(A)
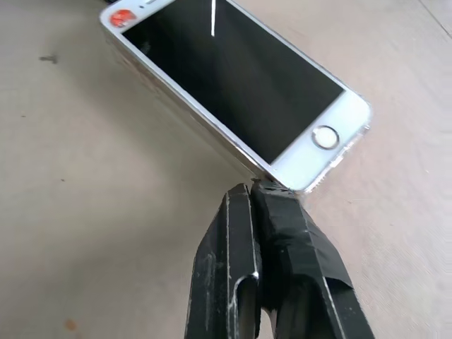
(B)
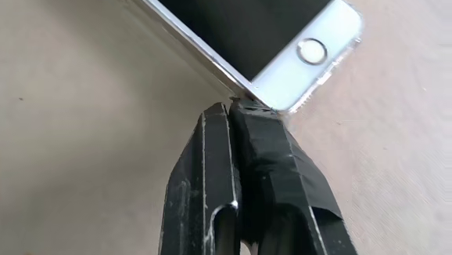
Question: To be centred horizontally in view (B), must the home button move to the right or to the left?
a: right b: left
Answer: b

